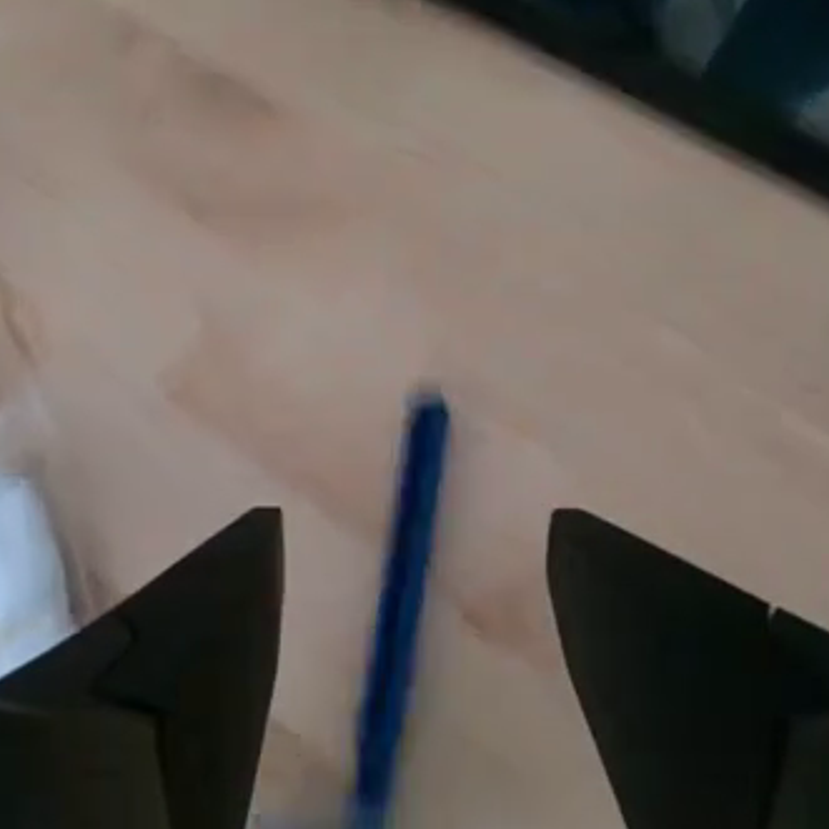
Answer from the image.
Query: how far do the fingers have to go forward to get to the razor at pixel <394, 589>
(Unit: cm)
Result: about 7.0 centimetres
